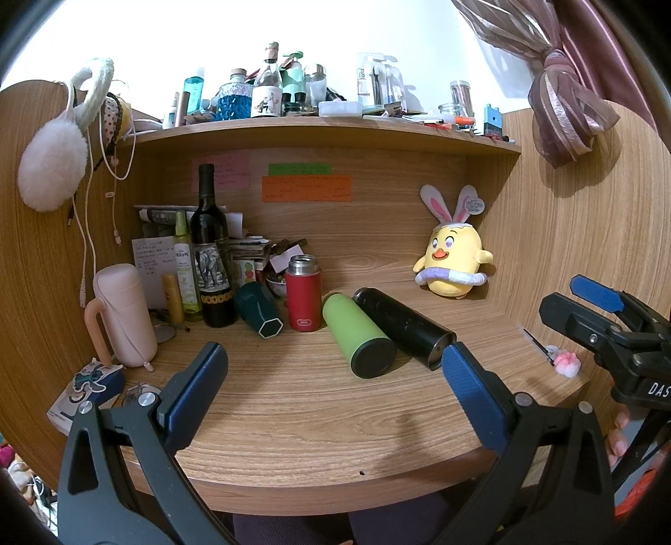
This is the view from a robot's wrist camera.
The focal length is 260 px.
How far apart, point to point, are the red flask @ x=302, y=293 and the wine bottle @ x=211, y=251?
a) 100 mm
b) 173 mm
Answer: b)
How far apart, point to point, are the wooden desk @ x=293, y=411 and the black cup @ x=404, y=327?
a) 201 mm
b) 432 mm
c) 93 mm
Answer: a)
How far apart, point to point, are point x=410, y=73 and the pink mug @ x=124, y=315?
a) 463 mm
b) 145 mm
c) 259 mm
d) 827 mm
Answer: d)
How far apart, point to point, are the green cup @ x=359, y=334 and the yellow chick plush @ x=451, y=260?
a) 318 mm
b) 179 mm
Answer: a)
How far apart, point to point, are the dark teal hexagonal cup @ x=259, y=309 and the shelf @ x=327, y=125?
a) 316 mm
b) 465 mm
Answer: a)
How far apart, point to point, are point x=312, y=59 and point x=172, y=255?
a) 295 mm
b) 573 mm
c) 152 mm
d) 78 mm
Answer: b)
